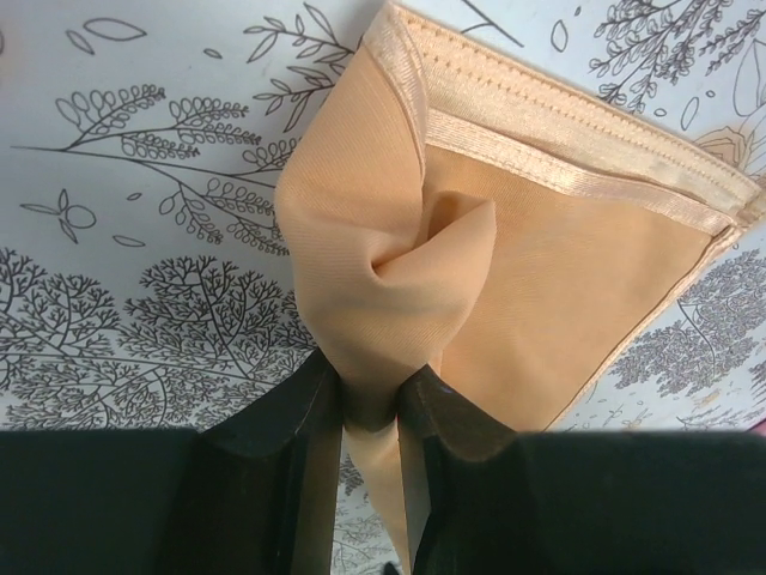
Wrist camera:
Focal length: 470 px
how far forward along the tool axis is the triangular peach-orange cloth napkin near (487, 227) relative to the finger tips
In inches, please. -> 0.6
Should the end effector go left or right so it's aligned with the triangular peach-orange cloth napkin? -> right
